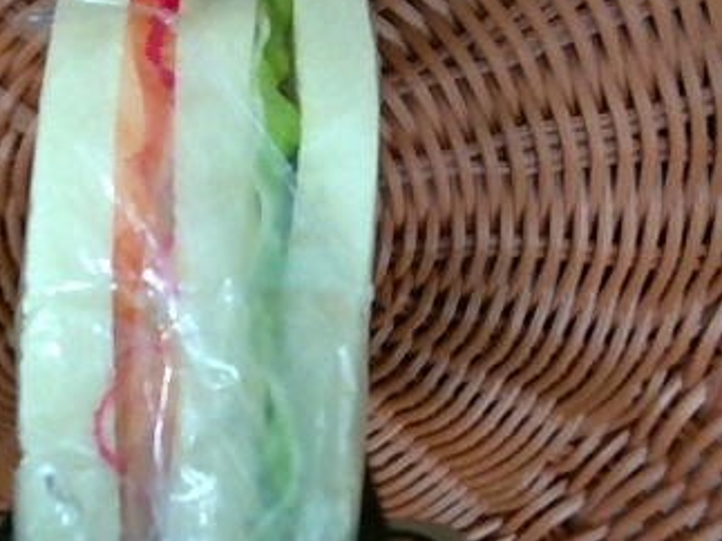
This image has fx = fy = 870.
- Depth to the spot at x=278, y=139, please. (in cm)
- 10.8cm
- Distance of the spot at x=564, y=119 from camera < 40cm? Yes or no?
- Yes
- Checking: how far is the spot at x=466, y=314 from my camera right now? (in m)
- 0.200m
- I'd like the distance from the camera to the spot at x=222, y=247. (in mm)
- 104mm
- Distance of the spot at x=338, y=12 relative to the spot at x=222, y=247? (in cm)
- 3.8cm
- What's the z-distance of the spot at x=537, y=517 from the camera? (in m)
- 0.222m
